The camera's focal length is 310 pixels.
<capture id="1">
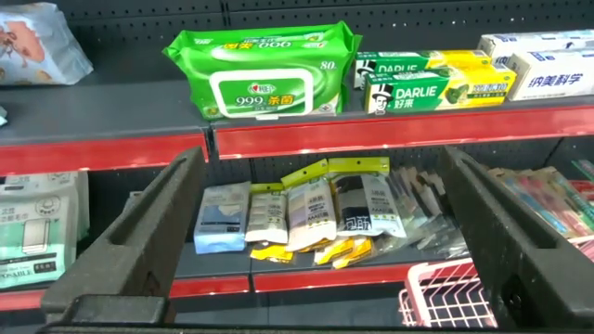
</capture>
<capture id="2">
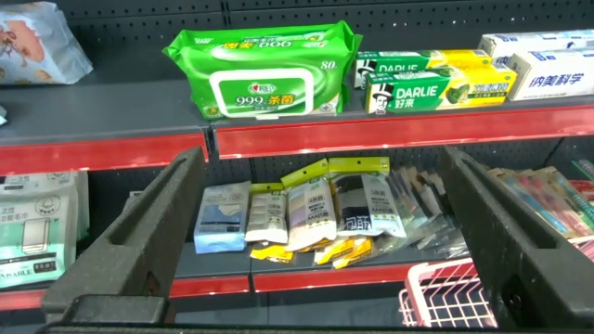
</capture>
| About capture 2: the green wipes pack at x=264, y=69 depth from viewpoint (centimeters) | 33 |
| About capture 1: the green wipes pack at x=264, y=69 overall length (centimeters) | 18 |
